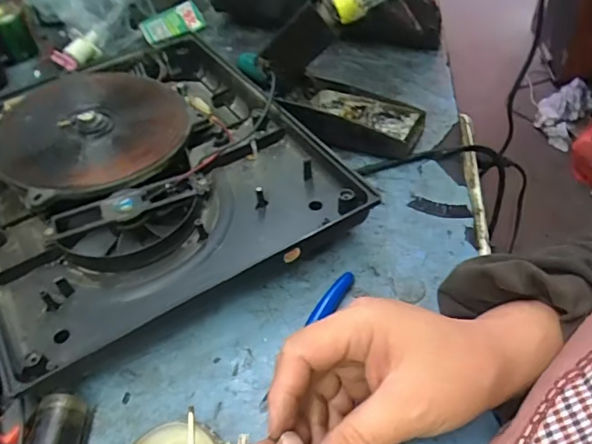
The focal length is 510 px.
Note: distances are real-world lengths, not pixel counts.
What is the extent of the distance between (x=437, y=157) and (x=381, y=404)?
31.4cm

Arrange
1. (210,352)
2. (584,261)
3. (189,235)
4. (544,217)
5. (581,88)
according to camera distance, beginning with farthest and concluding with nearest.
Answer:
(581,88), (544,217), (189,235), (210,352), (584,261)

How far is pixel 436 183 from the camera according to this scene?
18.88 inches

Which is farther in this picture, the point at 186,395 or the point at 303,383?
the point at 186,395

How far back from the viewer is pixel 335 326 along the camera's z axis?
267mm

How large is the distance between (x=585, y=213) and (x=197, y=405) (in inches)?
57.51

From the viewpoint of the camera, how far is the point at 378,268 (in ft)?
1.371

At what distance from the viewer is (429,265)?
414mm

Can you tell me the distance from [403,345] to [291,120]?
284 millimetres

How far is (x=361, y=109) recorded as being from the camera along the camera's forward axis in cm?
56.2

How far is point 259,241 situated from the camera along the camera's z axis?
1.362ft

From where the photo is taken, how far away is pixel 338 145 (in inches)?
20.42

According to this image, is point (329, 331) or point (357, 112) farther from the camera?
point (357, 112)

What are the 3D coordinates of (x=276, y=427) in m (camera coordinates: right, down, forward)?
(-0.010, 0.108, 0.261)

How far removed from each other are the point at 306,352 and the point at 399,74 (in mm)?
463

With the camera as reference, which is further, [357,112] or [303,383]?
[357,112]

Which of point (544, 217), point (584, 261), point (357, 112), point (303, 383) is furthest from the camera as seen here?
point (544, 217)

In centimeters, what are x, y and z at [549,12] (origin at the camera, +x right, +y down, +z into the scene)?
(96.9, -79.7, 197.2)

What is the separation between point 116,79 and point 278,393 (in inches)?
16.65

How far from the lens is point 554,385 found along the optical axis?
24.4 cm

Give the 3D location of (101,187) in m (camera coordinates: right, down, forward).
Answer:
(-0.168, -0.029, 0.448)

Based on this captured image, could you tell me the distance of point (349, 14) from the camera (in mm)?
487

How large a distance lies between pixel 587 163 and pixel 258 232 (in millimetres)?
1507
